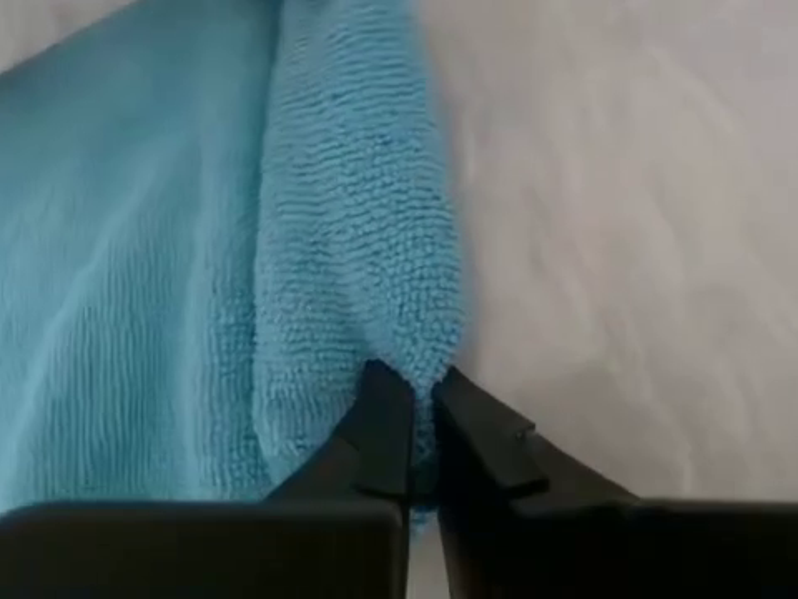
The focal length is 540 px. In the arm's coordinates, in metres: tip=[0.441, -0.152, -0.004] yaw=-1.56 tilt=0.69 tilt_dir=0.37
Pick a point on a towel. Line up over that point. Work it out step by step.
Towel: at (142, 242)
Going straight down, the gripper lands at: (416, 397)
Offset right in the picture ≈ -0.065 m
Offset up in the picture ≈ 0.039 m
Picture right, in the arm's axes = (cos(yaw), sin(yaw)) = (cos(-1.56), sin(-1.56)) = (0.011, -1.000)
Picture up, in the arm's axes = (-sin(yaw), cos(yaw)) = (1.000, 0.011)
Move = offset right · picture right + offset up · picture up = -0.065 · (0.011, -1.000) + 0.039 · (1.000, 0.011) = (0.038, 0.065) m
Target = tip + move = (0.441, -0.152) + (0.038, 0.065) = (0.479, -0.087) m
Length of the move = √(0.038² + 0.065²) = 0.075 m
Lined up to begin with (within 0.02 m)? 0.075 ≥ 0.02, so no
